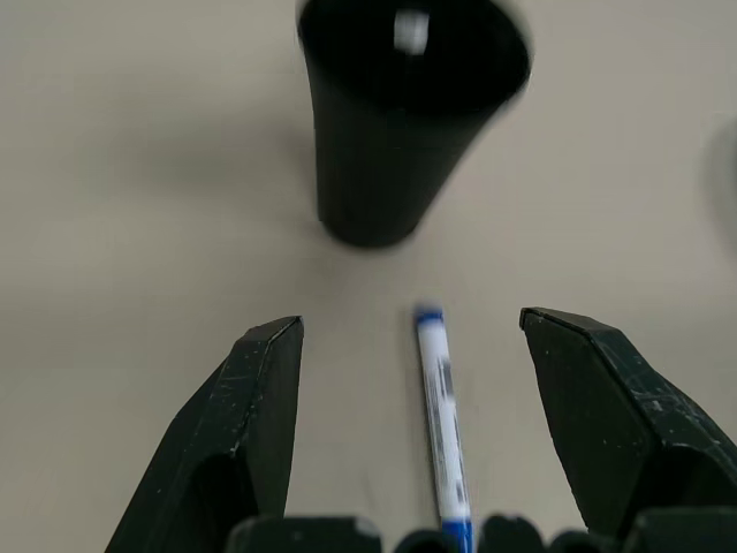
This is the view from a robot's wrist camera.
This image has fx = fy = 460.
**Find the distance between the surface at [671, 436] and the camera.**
0.061 meters

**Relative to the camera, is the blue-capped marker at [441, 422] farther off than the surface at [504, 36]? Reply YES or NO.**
YES

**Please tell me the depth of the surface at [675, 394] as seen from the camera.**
0.067 meters

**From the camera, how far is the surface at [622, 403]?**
0.067 meters

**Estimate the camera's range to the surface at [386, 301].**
0.248 meters

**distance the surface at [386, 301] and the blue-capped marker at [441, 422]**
0.069 meters

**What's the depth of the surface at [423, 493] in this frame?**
0.213 meters

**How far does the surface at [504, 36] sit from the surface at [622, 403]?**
0.145 meters

